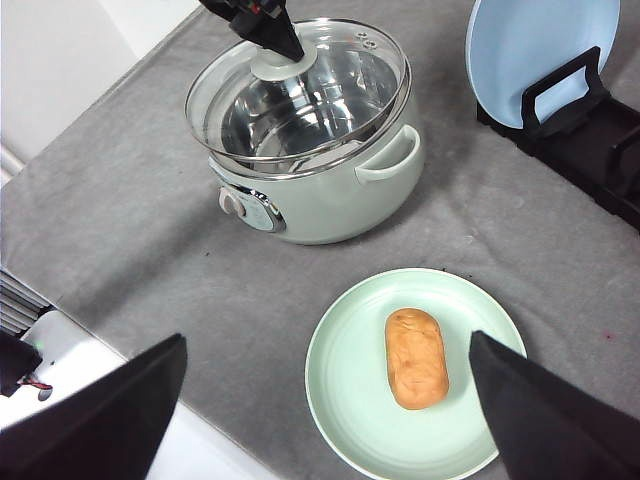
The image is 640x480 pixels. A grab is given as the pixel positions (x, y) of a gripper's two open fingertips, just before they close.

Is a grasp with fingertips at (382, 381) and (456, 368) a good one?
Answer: Yes

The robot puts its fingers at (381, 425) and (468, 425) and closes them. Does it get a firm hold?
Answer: No

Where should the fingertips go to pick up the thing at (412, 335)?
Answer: [[378, 364], [457, 357]]

